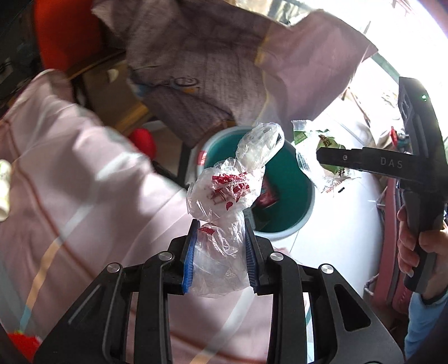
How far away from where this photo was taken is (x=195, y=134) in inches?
13.67

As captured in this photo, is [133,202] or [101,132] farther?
[101,132]

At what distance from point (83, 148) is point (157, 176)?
10.4 cm

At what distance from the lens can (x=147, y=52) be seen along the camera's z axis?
324 millimetres

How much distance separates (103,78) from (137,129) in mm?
299

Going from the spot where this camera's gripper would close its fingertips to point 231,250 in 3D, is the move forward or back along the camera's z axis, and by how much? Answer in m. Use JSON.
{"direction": "back", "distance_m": 0.035}

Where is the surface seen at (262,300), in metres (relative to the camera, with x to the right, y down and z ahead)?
(0.044, 0.120, 0.140)

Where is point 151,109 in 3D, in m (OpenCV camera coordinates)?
(-0.163, -0.175, 0.367)

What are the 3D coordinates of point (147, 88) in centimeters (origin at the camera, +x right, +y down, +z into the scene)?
(-16.9, -22.4, 34.5)

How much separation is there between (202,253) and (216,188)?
1.61 inches

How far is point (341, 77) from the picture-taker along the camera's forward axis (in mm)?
342

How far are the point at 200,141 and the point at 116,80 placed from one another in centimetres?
38.2

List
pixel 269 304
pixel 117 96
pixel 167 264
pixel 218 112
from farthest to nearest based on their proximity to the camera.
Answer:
pixel 117 96 → pixel 218 112 → pixel 269 304 → pixel 167 264

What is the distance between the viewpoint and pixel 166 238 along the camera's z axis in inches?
5.61

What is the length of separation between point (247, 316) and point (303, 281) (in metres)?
0.111

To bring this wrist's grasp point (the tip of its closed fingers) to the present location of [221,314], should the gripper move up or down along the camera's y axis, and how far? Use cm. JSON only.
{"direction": "down", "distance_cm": 8.9}

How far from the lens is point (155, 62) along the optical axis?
0.336m

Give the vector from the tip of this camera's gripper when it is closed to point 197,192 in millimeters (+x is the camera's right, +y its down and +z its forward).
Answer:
(-14, -28, -19)

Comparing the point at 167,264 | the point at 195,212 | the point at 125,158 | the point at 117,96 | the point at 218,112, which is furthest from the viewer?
the point at 117,96

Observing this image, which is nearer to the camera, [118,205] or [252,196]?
[252,196]

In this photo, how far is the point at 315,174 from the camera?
169 mm

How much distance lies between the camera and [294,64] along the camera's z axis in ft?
1.323

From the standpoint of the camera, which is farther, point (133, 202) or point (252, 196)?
point (133, 202)

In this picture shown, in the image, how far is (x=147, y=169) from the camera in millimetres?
179

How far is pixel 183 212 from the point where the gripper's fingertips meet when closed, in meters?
0.057

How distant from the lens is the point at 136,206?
147 mm

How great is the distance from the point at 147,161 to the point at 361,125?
2.404m
